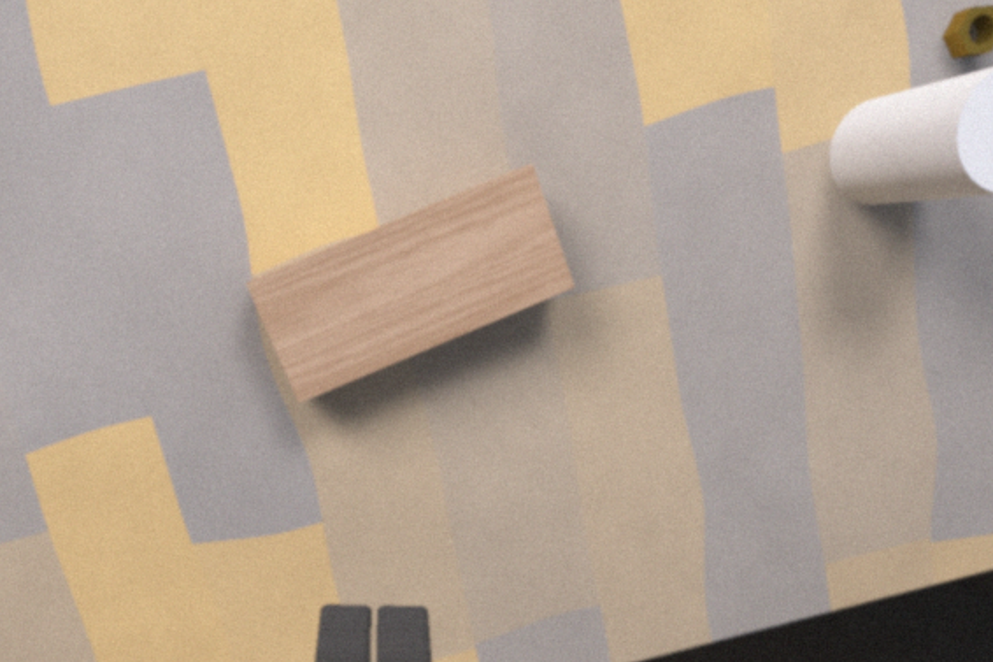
Vertical direction from the gripper axis to the nut in wrist view: up
fingertip-to-cylinder displacement (centimetres): 14 to the right / 8 up / 9 forward
the block height off gripper centerline, wrist view (centimetres): 5 up
the surface at [197, 7] in-plane end effector correction (centimetres): 5 to the left / 12 up
Euclidean distance to the surface at [660, 129] from fingertips (centimetres): 18
